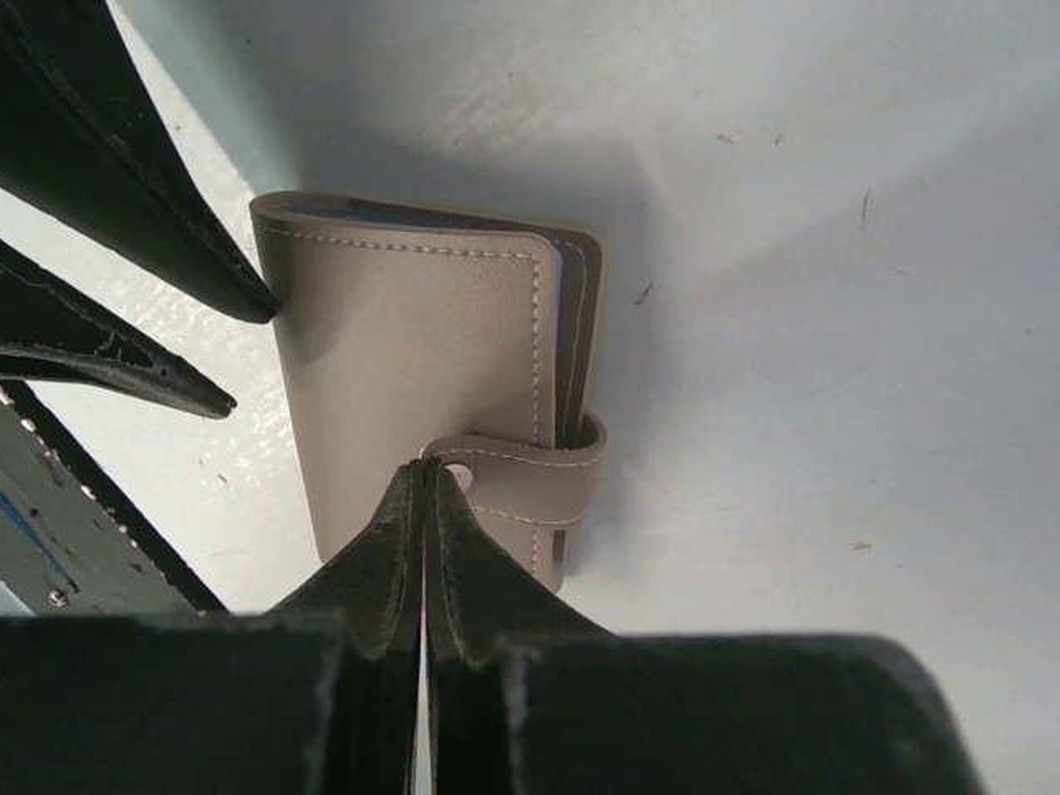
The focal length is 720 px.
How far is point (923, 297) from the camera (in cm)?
12.6
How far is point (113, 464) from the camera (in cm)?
26.1
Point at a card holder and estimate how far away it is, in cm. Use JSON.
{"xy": [438, 318], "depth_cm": 13.9}
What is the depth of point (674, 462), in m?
0.165
